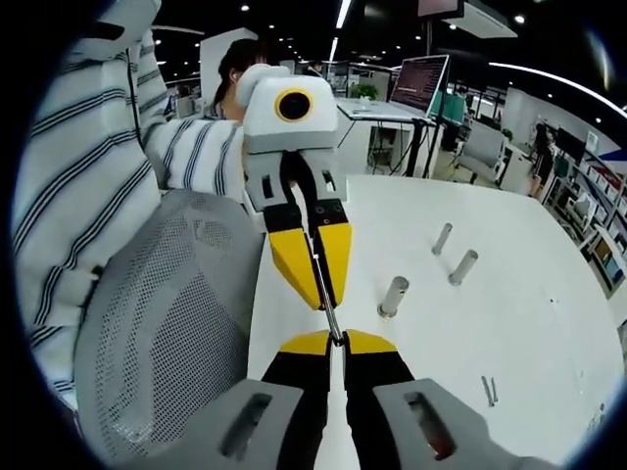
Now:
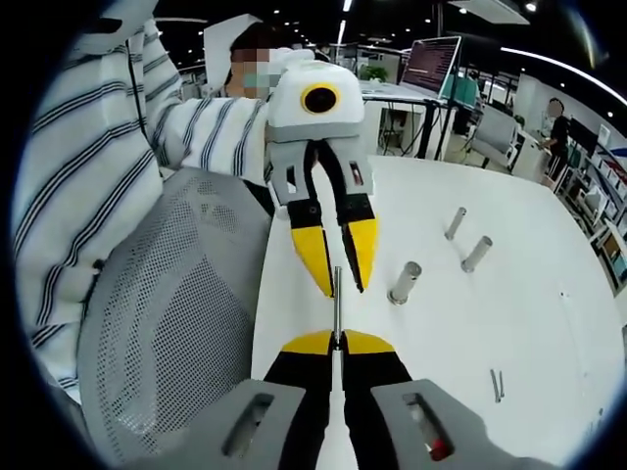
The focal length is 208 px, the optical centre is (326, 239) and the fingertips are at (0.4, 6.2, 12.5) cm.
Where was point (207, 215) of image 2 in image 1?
[199, 231]
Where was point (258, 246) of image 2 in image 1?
[250, 263]
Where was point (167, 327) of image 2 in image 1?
[164, 337]
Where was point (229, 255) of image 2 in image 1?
[223, 270]
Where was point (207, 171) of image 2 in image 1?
[191, 191]
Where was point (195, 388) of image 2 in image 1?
[192, 397]
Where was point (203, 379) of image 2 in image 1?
[200, 388]
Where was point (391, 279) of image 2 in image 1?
[380, 294]
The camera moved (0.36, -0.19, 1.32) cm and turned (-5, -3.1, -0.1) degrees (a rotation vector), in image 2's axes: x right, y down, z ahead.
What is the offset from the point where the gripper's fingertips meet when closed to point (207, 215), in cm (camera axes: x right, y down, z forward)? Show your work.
In image 1: (199, 231)
Lens distortion: too large to triangulate
Depth by eye ≈ 24.6 cm
Right of the camera ≈ -16.2 cm
Down from the camera ≈ -3.2 cm
Offset = (right, down, depth) − fingertips = (-16.2, -3.2, 24.6) − (0.4, 6.2, 12.5) = (-16.6, -9.4, 12.1) cm
Between the fingers? no
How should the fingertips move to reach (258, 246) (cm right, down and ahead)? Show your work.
In image 1: (250, 263)
Lens distortion: small
Without the rotation = (250, 263) rotated by (5, 3.1, 0.1) degrees = (263, 244)
Parallax in x = 263 − 258 = 5 px, too small to triangulate
Depth by eye ≈ 32.1 cm
Right of the camera ≈ -11.0 cm
Down from the camera ≈ 1.1 cm
Offset = (right, down, depth) − fingertips = (-11.0, 1.1, 32.1) − (0.4, 6.2, 12.5) = (-11.4, -5.1, 19.6) cm
Between the fingers? no
